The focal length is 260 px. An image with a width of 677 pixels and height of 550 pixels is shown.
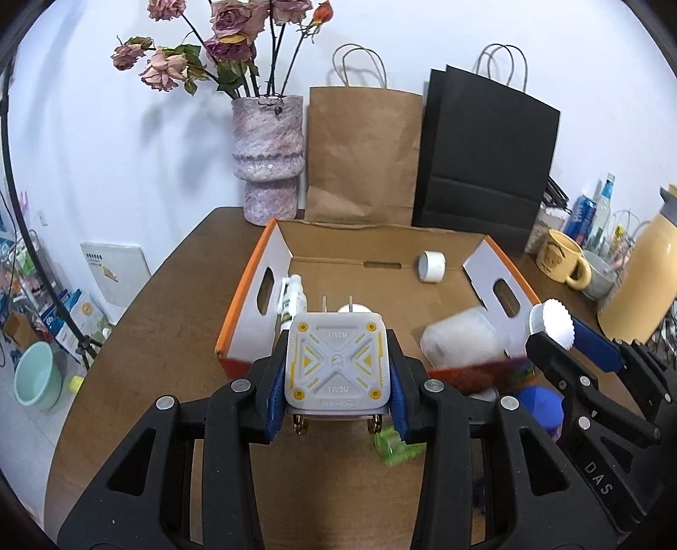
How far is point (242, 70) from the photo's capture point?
296 mm

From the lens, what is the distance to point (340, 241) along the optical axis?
370 mm

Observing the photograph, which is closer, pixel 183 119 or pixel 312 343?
pixel 312 343

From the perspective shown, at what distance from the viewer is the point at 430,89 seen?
360mm

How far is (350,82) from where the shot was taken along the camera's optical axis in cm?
40.1

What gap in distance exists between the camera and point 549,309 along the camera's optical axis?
120mm

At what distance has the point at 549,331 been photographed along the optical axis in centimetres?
11.1

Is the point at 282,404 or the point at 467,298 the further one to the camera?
the point at 467,298

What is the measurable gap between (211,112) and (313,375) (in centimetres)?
57.3

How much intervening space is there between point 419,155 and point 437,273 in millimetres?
229

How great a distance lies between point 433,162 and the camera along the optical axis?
38.2 centimetres

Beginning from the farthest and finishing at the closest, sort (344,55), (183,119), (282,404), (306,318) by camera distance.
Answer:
1. (183,119)
2. (344,55)
3. (306,318)
4. (282,404)

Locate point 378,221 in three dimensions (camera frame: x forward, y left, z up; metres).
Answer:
(0.477, -0.077, 0.087)

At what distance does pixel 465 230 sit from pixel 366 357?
0.43 m

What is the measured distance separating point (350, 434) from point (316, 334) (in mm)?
151

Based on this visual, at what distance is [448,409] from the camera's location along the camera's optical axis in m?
0.06

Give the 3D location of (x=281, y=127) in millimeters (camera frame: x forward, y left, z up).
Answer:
(362, 88, 222)
